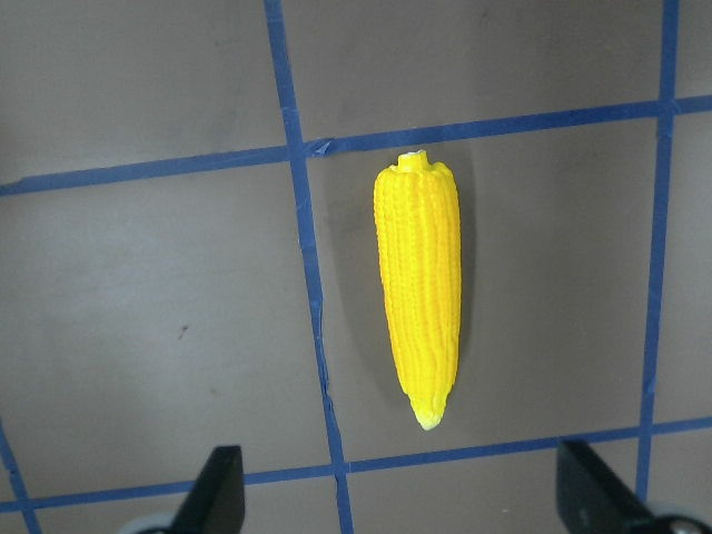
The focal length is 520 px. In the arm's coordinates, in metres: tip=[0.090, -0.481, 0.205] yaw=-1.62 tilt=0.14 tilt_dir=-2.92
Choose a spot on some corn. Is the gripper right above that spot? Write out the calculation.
Corn: pixel (416, 211)
Spot straight below the gripper: (366, 286)
Gap right in the picture ≈ 0.027 m
Gap up in the picture ≈ 0.055 m
Picture right, in the arm's axes = (cos(yaw), sin(yaw)) = (cos(-1.62), sin(-1.62)) = (-0.049, -0.999)
Picture up, in the arm's axes = (-sin(yaw), cos(yaw)) = (0.999, -0.049)
Move = gap right * picture right + gap up * picture up = 0.027 * (-0.049, -0.999) + 0.055 * (0.999, -0.049) = (0.054, -0.030) m
Target = tip + move = (0.090, -0.481) + (0.054, -0.030) = (0.144, -0.511) m
Length of the move = sqrt(0.054^2 + (-0.030)^2) = 0.062 m
Lined up (within 0.02 m)? 0.062 >= 0.02, so no
